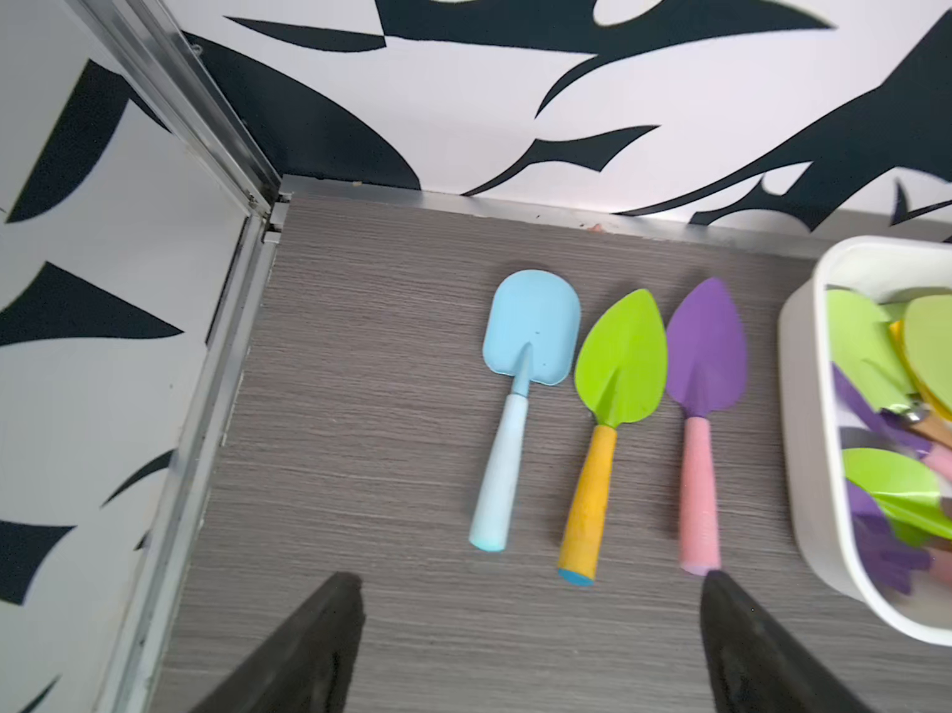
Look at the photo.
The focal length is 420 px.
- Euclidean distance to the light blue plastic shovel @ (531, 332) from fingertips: 25.1 cm.
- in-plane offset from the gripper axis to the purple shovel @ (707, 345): 15.4 cm to the right; 5.7 cm down.
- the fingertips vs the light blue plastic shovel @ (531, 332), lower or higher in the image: Lower.
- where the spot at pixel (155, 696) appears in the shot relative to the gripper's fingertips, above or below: Below.
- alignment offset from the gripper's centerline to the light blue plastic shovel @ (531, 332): 0.9 cm to the right; 4.4 cm down.
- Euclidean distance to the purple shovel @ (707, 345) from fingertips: 30.1 cm.
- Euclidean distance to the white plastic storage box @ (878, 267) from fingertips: 37.2 cm.
